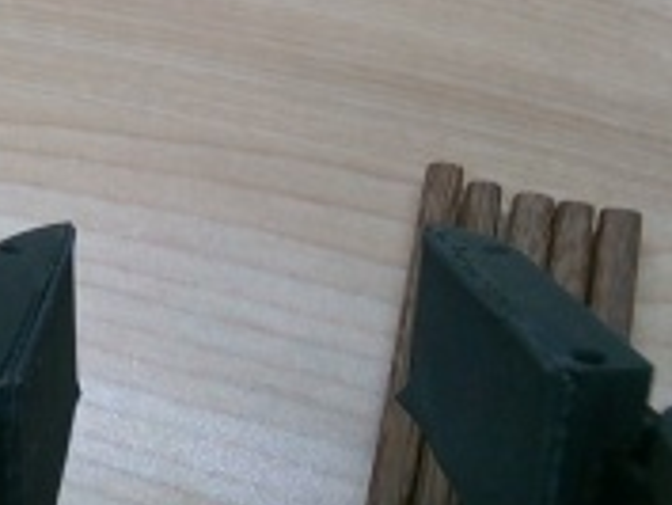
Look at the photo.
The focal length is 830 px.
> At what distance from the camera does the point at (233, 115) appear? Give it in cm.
That's 17.5cm.
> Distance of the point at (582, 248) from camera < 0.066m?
no
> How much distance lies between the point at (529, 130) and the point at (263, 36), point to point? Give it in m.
It's about 0.061m.
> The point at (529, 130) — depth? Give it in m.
About 0.173m from the camera.
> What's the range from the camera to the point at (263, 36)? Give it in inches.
The camera is 7.3in from the point at (263, 36).
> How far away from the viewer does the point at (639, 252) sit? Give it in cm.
Estimated at 15.4cm.
